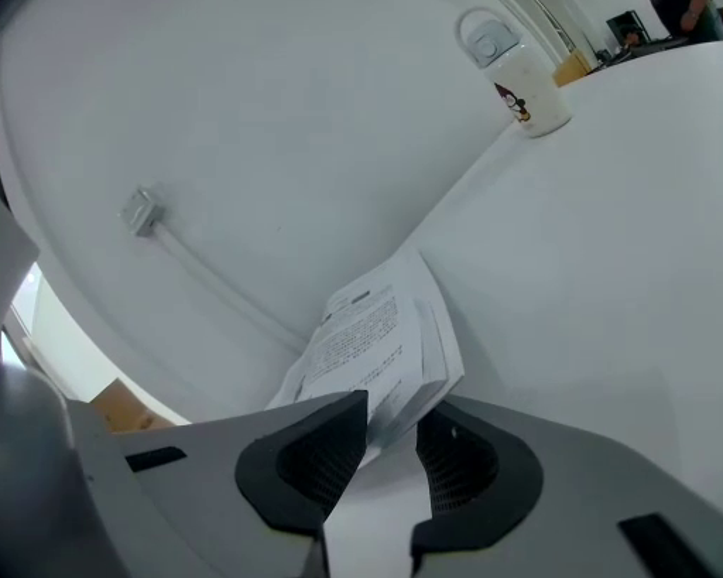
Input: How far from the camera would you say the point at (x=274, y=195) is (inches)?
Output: roughly 17.4 inches
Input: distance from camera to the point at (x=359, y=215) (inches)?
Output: roughly 19.3 inches
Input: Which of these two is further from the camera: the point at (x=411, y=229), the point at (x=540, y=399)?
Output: the point at (x=411, y=229)
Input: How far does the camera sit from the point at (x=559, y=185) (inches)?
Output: roughly 5.6 inches
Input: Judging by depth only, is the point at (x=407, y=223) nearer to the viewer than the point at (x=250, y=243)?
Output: no
